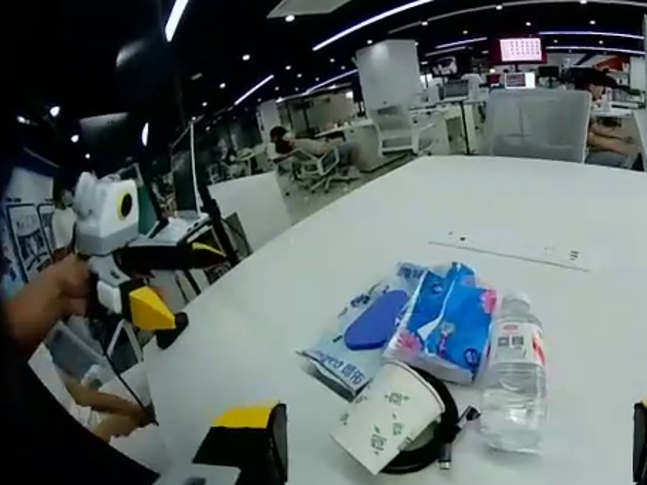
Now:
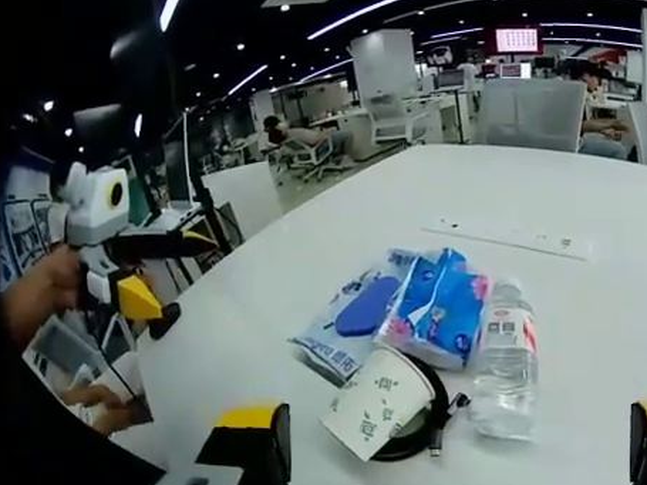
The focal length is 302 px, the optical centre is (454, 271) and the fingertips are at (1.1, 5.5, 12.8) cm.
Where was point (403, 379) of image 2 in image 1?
[413, 393]
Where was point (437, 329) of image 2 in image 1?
[446, 343]
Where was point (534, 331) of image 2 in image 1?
[543, 345]
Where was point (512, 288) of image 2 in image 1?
[521, 302]
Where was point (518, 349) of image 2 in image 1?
[527, 363]
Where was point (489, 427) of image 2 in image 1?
[499, 441]
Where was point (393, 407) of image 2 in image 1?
[403, 421]
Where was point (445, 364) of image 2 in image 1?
[455, 378]
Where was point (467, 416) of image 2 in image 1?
[476, 429]
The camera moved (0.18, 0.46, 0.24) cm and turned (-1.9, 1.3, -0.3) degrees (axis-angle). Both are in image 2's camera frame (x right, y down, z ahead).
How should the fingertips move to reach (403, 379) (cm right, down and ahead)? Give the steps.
Same point in image 1: (413, 393)
Lens distortion: small
With the camera's turn undone = (413, 393) rotated by (1.9, -1.3, 0.3) degrees = (406, 382)
Shift in x = 406 - 403 = 3 px, too small to triangulate
Depth by eye ≈ 22.3 cm
Right of the camera ≈ -4.1 cm
Down from the camera ≈ 8.4 cm
Offset = (right, down, depth) - fingertips = (-4.1, 8.4, 22.3) - (1.1, 5.5, 12.8) = (-5.2, 2.9, 9.5) cm
Between the fingers? no
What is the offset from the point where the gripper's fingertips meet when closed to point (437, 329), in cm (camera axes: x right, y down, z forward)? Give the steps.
Same point in image 1: (446, 343)
Lens distortion: small
With the camera's turn undone = (446, 343) rotated by (1.9, -1.3, 0.3) degrees = (439, 332)
Shift in y = 332 - 329 = 3 px, too small to triangulate
Depth by eye ≈ 30.1 cm
Right of the camera ≈ -1.8 cm
Down from the camera ≈ 5.9 cm
Offset = (right, down, depth) - fingertips = (-1.8, 5.9, 30.1) - (1.1, 5.5, 12.8) = (-2.9, 0.4, 17.3) cm
Between the fingers? no
